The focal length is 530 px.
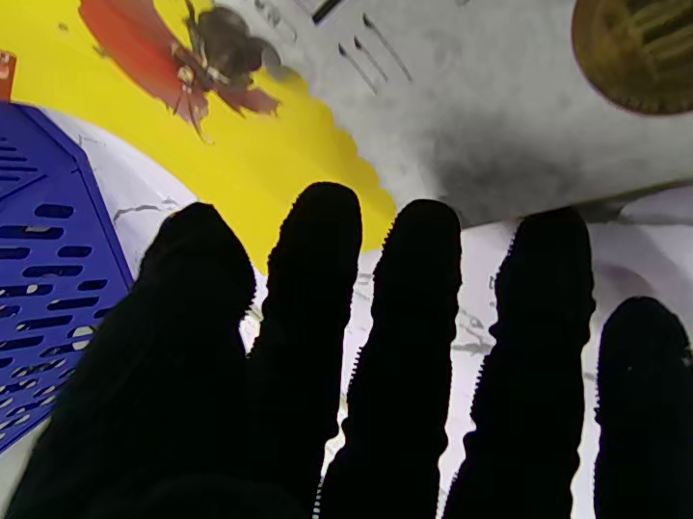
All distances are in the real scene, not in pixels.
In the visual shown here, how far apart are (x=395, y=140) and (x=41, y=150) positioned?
0.281 meters

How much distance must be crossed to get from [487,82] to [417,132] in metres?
0.026

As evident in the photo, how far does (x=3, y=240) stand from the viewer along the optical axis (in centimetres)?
33.3

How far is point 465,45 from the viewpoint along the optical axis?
0.114 m

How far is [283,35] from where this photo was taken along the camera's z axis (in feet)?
0.494

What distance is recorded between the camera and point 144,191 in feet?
0.999

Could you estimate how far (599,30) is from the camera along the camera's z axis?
0.309ft

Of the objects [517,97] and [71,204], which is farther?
[71,204]

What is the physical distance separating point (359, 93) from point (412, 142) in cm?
2.0

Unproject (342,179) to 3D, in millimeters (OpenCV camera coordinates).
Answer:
(-1, -26, 172)

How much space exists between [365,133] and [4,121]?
299 mm

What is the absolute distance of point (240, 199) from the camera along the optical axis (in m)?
0.210

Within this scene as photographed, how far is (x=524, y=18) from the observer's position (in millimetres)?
102

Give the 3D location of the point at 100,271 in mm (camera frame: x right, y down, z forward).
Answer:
(-189, 9, 419)

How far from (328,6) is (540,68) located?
0.187 ft

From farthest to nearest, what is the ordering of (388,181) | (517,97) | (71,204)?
(71,204)
(388,181)
(517,97)

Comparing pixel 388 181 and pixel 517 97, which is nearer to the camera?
pixel 517 97

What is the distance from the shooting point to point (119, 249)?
419 mm

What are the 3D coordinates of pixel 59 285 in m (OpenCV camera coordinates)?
(-0.208, 0.019, 0.397)

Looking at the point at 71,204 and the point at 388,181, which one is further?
the point at 71,204

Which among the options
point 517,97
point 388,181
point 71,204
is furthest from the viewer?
point 71,204

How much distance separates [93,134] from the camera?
1.010 ft
